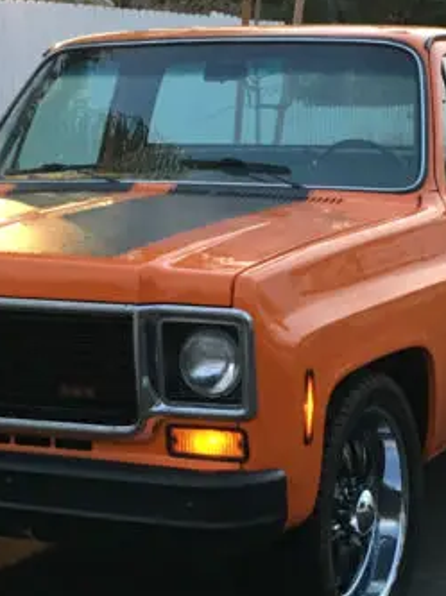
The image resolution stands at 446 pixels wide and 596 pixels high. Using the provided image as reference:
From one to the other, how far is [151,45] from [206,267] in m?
2.05

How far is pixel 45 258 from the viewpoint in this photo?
160 inches

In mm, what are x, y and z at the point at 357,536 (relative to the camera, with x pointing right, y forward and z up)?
(409, 4598, -726)

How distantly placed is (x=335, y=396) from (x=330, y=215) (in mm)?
699

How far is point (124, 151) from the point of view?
218 inches

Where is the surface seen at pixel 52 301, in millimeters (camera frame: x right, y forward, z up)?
(-446, 3990, -9)

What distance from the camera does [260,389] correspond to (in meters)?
3.88

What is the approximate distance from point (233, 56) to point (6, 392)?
196 cm

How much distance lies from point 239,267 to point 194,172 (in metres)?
1.42

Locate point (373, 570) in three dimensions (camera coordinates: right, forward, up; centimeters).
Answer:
(47, 469, -85)

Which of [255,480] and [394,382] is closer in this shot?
[255,480]

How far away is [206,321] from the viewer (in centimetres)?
386

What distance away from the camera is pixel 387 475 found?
4.70 meters

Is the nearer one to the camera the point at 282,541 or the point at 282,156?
the point at 282,541

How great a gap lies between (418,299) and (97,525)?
50.9 inches

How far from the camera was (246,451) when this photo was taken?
12.8ft

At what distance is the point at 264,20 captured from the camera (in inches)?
740

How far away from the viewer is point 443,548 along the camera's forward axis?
5608 millimetres

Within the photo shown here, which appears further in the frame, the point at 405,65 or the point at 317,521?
the point at 405,65

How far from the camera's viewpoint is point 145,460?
397 centimetres

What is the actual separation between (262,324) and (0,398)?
78 centimetres
